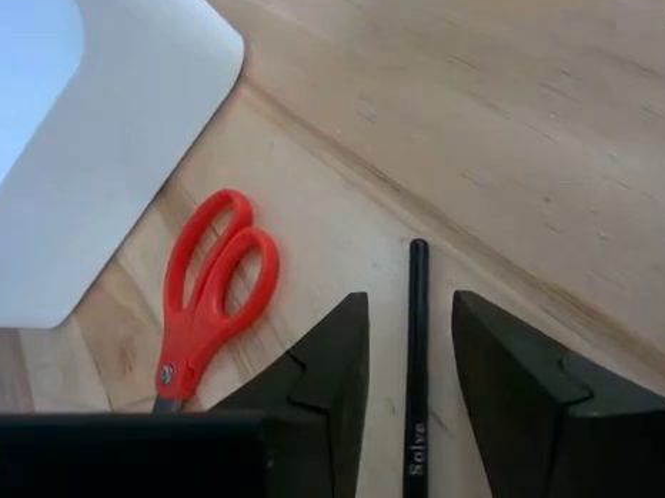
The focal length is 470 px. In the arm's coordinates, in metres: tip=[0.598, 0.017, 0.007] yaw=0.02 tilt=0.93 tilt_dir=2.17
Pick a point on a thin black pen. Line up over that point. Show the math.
Thin black pen: pixel (414, 343)
Where the gripper would land: (448, 325)
Offset right in the picture ~ -0.009 m
Offset up in the picture ~ -0.004 m
Picture right, in the arm's axes = (cos(yaw), sin(yaw)) = (cos(0.02), sin(0.02)) = (1.000, 0.020)
Picture up, in the arm's axes = (-sin(yaw), cos(yaw)) = (-0.020, 1.000)
Move = offset right * picture right + offset up * picture up = -0.009 * (1.000, 0.020) + (-0.004) * (-0.020, 1.000) = (-0.009, -0.004) m
Goal = tip + move = (0.598, 0.017) + (-0.009, -0.004) = (0.589, 0.013) m
Distance to move = sqrt((-0.009)**2 + (-0.004)**2) = 0.010 m
Lined up to begin with (within 0.02 m)? 0.010 < 0.02, so yes
